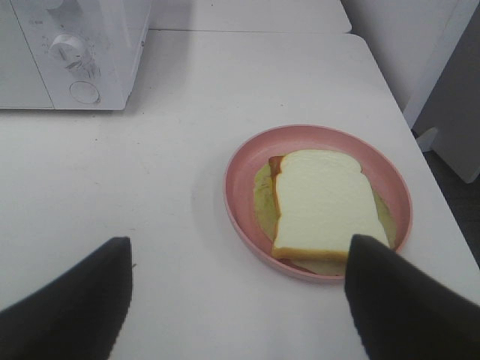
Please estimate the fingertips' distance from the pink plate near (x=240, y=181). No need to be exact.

0.32 m.

